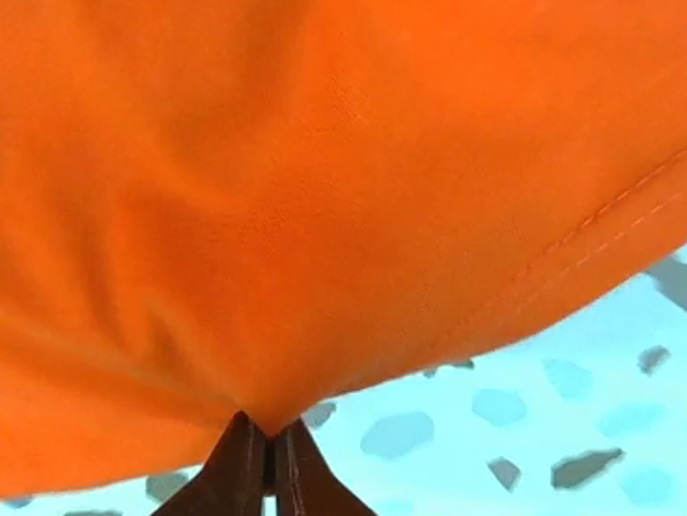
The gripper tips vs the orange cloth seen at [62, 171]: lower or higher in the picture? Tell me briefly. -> In the picture, the gripper tips appear lower than the orange cloth seen at [62, 171].
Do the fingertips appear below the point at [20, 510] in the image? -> No.
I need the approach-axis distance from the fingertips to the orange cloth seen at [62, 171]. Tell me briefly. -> The orange cloth is 0.032 meters ahead.
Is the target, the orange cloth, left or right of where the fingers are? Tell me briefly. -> From what I can see, left.
